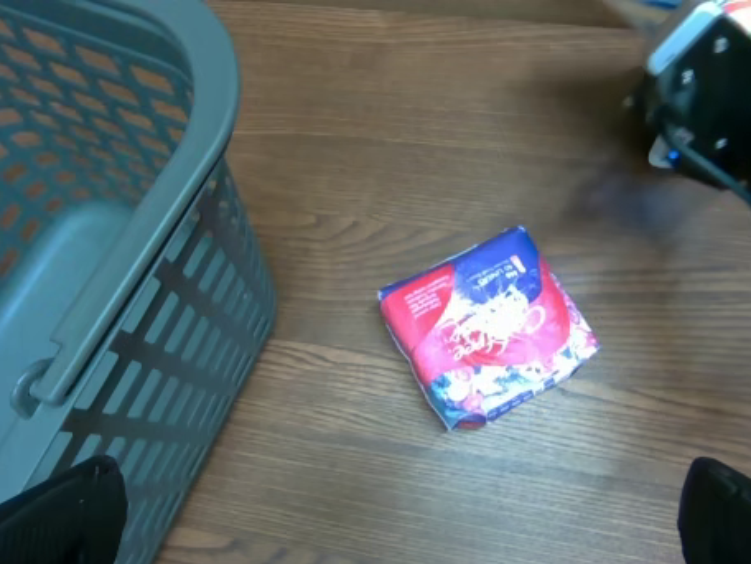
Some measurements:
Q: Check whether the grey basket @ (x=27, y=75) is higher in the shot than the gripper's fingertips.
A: Yes.
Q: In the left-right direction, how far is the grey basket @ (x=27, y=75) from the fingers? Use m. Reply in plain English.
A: To line the gripper up with the grey basket @ (x=27, y=75), it needs to move 0.228 m left.
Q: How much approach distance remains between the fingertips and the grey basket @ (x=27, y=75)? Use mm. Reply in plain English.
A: For the fingertips to be even with the grey basket @ (x=27, y=75), the arm must advance 286 mm.
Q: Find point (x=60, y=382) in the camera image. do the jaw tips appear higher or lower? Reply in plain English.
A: In the camera image, the jaw tips appear lower than point (x=60, y=382).
